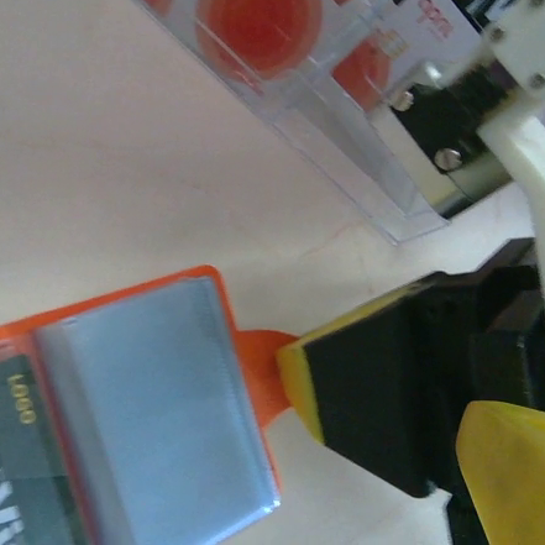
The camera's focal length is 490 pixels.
### Lateral shift needed to align the end effector with the dark VIP card @ (x=20, y=498)?
About 6.0 centimetres to the left.

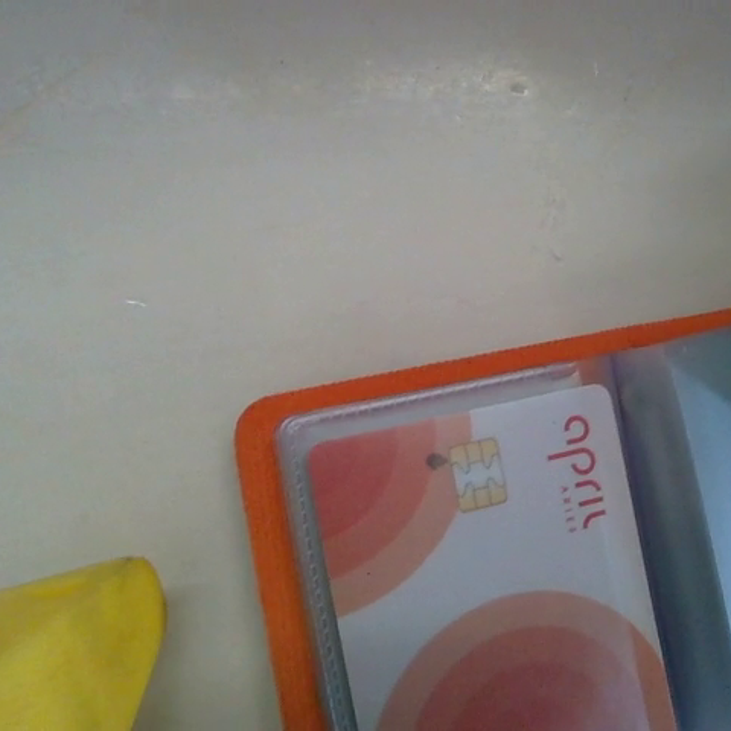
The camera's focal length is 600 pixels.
### Lateral shift needed to align the end effector with the pocketed card @ (x=477, y=529)?
About 0.3 centimetres to the right.

